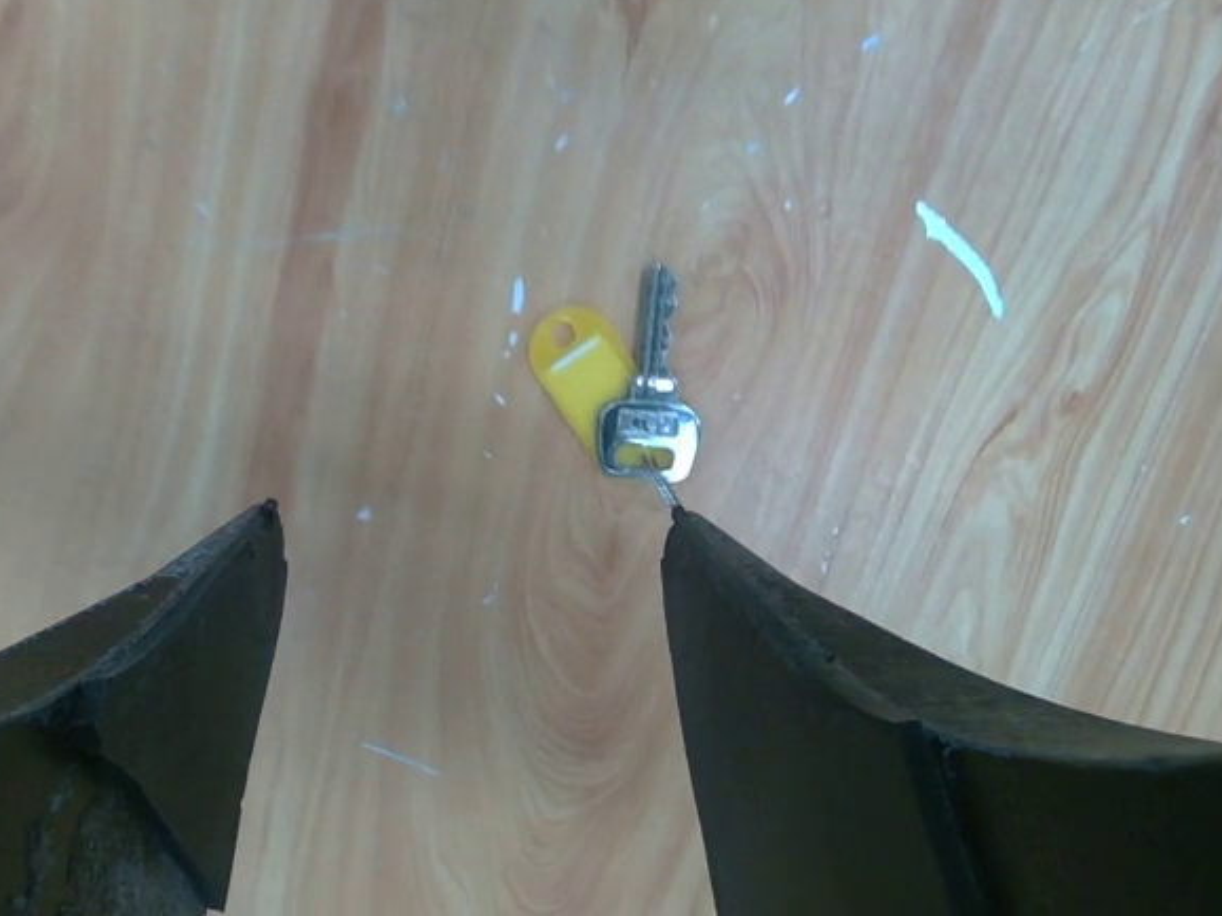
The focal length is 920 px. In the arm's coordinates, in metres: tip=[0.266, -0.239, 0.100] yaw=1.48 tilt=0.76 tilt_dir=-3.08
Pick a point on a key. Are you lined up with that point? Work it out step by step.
Key: at (648, 429)
Where the gripper would land if it went straight down: (523, 438)
Gap right in the picture: about 0.032 m
Gap up in the picture: about 0.004 m
Picture right, in the arm's axes = (cos(yaw), sin(yaw)) = (cos(1.48), sin(1.48)) = (0.091, 0.996)
Picture up, in the arm's axes = (-sin(yaw), cos(yaw)) = (-0.996, 0.091)
Move = gap right * picture right + gap up * picture up = 0.032 * (0.091, 0.996) + 0.004 * (-0.996, 0.091) = (-0.001, 0.032) m
Goal = tip + move = (0.266, -0.239) + (-0.001, 0.032) = (0.265, -0.207) m
Distance to move = sqrt((-0.001)^2 + 0.032^2) = 0.032 m
Lined up (within 0.02 m)? 0.032 >= 0.02, so no
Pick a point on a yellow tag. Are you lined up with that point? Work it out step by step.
Yellow tag: at (581, 361)
Where the gripper would land if it went straight down: (523, 438)
Gap right in the picture: about 0.014 m
Gap up in the picture: about 0.020 m
Picture right, in the arm's axes = (cos(yaw), sin(yaw)) = (cos(1.48), sin(1.48)) = (0.091, 0.996)
Picture up, in the arm's axes = (-sin(yaw), cos(yaw)) = (-0.996, 0.091)
Move = gap right * picture right + gap up * picture up = 0.014 * (0.091, 0.996) + 0.020 * (-0.996, 0.091) = (-0.019, 0.016) m
Goal = tip + move = (0.266, -0.239) + (-0.019, 0.016) = (0.247, -0.223) m
Distance to move = sqrt((-0.019)^2 + 0.016^2) = 0.025 m
Lined up (within 0.02 m)? 0.025 >= 0.02, so no
